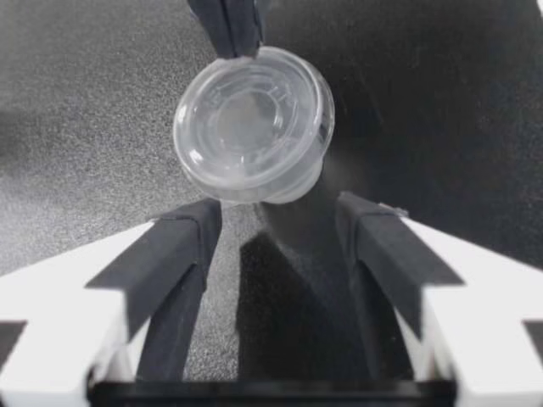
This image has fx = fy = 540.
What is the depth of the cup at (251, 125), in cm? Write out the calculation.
Physical size ≈ 4.3 cm
Edges: (173, 125), (333, 125)
Size in pixels = 333 − 173 = 160 px
Depth = focal length × physical size / size in pixels = 540 × 4.3 / 160 = 14.5 cm
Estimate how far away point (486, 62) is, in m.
0.16
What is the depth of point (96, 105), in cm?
20.8
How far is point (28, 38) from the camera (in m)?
0.24
